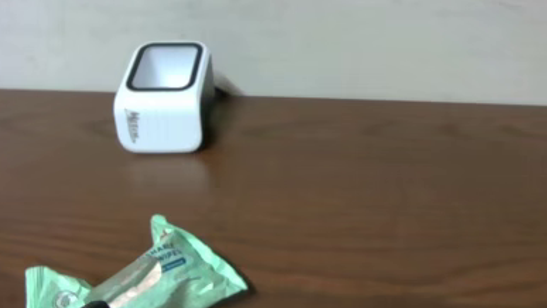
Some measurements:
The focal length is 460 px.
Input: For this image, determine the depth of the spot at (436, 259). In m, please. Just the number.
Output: 0.331
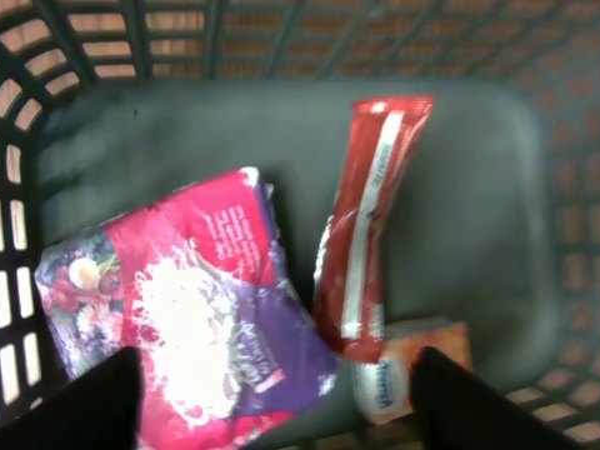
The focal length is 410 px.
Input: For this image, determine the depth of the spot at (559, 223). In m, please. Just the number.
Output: 0.314
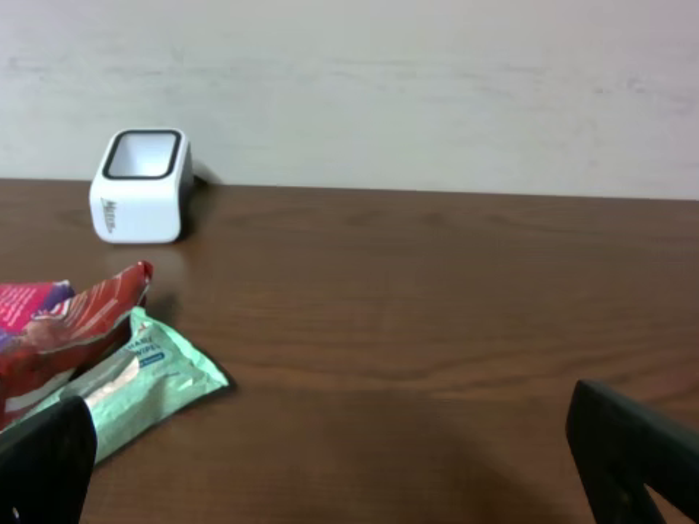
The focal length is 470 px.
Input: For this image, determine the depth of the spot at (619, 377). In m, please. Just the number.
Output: 0.338
